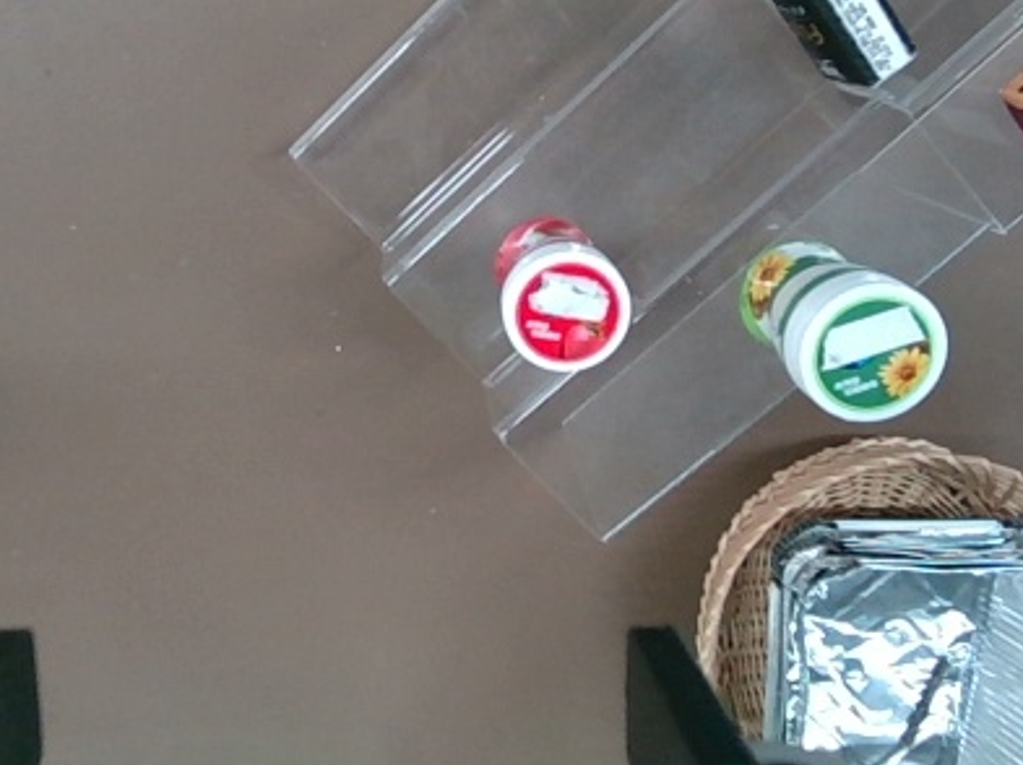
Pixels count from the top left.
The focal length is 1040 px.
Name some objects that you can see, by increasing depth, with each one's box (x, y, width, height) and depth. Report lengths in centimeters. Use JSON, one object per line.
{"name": "white round container", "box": [742, 242, 206, 180], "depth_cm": 37.1}
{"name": "white round container", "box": [497, 219, 136, 153], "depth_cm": 39.2}

